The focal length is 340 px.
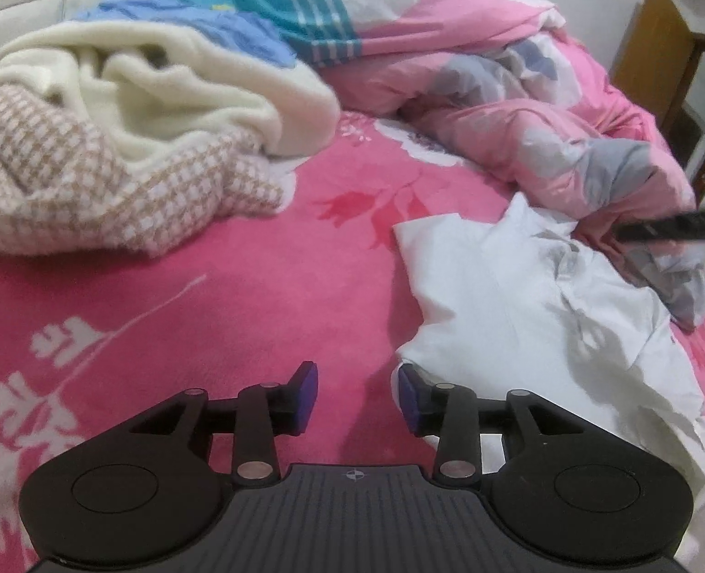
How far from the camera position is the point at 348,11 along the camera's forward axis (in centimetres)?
37.3

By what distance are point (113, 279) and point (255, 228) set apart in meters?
0.11

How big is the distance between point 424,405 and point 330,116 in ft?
1.05

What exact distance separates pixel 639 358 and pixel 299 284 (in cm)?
35.9

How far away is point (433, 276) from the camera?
205 millimetres

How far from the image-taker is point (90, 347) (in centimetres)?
13.5

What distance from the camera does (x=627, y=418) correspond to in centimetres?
19.5

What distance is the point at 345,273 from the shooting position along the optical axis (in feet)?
0.77

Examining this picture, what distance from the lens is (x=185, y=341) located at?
16.1 centimetres

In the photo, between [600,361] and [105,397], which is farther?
[600,361]

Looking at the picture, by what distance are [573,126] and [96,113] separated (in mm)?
611

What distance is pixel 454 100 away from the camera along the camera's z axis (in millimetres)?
499

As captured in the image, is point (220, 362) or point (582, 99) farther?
point (582, 99)

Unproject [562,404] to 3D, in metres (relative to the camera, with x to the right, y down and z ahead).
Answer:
(0.144, 0.081, 0.190)

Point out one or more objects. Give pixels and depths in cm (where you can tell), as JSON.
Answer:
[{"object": "pink floral bedsheet", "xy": [264, 283], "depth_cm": 20.9}, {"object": "white shirt", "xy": [529, 301], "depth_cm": 27.1}, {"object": "wooden cabinet", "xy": [653, 58]}]

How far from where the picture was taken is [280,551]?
0.125 feet

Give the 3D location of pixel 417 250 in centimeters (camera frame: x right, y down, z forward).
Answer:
(4.5, -2.5, 23.2)
